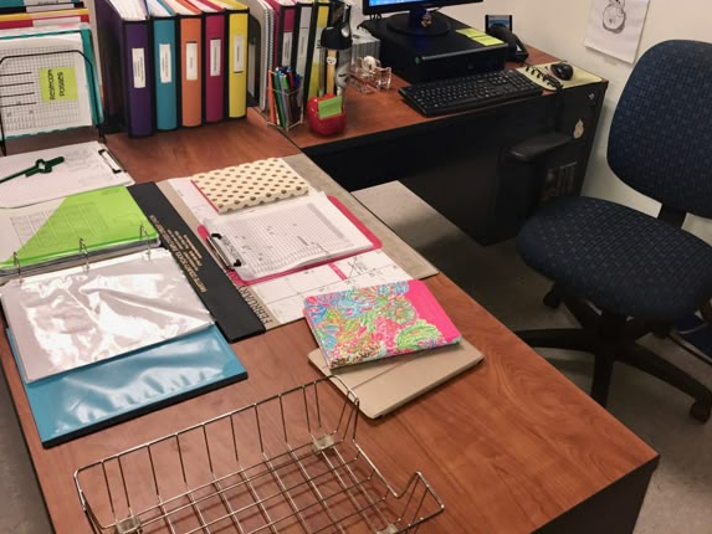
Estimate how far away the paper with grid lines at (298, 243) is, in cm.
150.2
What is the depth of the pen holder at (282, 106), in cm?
196.5
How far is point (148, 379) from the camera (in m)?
1.137
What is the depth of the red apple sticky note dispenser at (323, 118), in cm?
194.7
